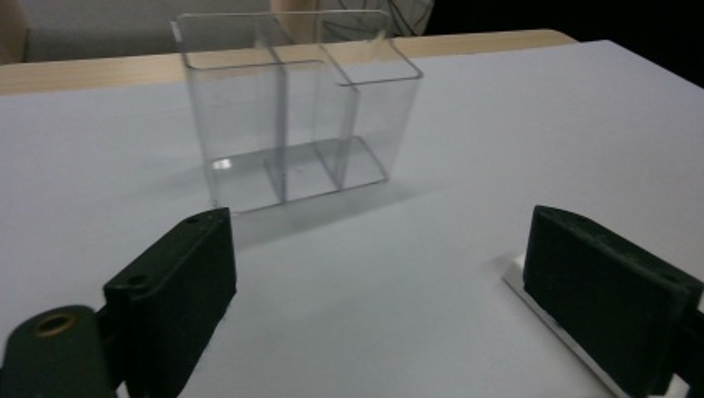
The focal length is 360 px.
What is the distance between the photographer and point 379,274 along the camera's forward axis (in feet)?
0.70

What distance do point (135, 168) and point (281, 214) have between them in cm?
10.6

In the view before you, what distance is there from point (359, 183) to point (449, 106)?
158 millimetres

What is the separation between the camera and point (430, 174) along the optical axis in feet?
0.93

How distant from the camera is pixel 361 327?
188mm

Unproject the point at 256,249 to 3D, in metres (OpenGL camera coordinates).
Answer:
(-0.055, -0.030, -0.212)

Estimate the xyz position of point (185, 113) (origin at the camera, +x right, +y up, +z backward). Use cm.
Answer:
(-13.5, 7.0, -29.3)

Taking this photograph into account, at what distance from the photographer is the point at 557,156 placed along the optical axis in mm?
328

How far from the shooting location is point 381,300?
20.0cm

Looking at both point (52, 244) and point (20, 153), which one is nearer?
point (52, 244)

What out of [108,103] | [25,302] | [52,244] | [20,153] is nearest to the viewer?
[25,302]

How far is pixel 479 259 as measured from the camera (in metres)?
0.23

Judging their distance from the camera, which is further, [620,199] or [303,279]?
[620,199]

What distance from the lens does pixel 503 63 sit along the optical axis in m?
0.46

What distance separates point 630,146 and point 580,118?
2.16 inches

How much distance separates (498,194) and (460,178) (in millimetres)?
31

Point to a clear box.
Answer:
(296,116)

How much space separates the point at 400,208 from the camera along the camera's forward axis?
0.830 ft
